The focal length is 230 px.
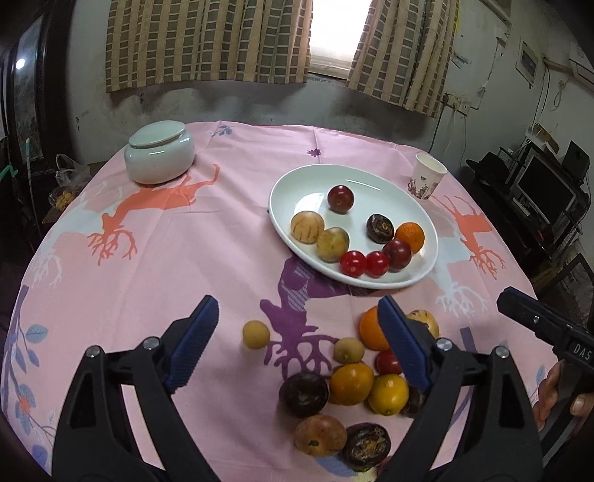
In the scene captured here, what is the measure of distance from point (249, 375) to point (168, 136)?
0.358 meters

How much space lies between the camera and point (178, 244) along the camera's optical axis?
25.9cm

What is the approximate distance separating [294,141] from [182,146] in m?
0.262

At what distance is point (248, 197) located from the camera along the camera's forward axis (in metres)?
0.338

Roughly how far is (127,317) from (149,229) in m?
0.129

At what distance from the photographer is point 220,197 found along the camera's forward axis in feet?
1.074

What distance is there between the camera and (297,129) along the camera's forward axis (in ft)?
1.815

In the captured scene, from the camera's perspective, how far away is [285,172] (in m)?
0.405

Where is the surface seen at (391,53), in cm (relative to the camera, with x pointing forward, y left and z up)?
(61.8, -36.7, 70.7)

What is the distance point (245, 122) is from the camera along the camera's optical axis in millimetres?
933

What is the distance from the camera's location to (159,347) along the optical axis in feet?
0.216

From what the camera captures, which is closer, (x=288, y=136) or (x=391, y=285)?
(x=391, y=285)

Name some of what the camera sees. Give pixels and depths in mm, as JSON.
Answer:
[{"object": "white oval plate", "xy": [308, 185], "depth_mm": 368}, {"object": "white lidded jar", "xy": [160, 152], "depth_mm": 304}, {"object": "dark red plum", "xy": [340, 198], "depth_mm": 331}, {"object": "paper cup", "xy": [427, 182], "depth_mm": 379}, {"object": "small yellow fruit", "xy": [256, 334], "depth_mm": 187}]

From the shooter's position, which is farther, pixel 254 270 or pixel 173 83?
pixel 173 83

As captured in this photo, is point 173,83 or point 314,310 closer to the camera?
point 314,310

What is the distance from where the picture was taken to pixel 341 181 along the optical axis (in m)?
0.392

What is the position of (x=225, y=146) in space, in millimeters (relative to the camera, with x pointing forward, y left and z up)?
(441, 152, 188)

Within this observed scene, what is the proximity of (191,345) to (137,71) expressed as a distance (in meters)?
1.039
